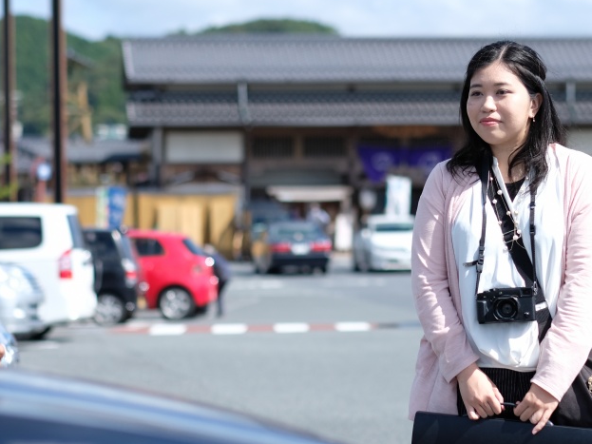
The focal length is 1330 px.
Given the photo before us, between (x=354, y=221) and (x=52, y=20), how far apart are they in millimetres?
30765

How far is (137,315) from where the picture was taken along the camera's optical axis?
836 inches

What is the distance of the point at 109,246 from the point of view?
18.1 meters

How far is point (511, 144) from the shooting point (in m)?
3.46

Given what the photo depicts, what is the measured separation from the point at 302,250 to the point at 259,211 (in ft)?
44.2

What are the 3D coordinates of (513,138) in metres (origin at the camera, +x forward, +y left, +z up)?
(3.43, -0.57, 0.22)

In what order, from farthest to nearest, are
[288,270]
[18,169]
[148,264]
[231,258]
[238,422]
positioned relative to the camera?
[18,169]
[231,258]
[288,270]
[148,264]
[238,422]

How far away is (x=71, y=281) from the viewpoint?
15392 mm

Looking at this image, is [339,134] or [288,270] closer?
[288,270]

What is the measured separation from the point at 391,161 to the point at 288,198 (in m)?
4.40

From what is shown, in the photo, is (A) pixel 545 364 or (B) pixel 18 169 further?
(B) pixel 18 169

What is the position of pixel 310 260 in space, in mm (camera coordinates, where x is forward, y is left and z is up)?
(35185, -380, -1005)

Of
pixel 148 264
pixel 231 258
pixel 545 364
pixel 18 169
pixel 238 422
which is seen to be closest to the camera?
pixel 238 422

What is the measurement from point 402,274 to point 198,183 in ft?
57.0

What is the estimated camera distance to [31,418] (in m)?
1.80

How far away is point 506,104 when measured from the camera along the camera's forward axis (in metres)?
3.42

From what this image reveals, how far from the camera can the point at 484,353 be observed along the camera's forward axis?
10.7ft

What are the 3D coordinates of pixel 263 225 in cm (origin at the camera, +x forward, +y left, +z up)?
(3903, 94, -11)

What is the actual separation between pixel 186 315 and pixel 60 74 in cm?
543

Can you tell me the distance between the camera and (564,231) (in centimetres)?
331

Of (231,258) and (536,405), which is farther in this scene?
(231,258)

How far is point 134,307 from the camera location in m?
18.5

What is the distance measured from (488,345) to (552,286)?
0.72ft
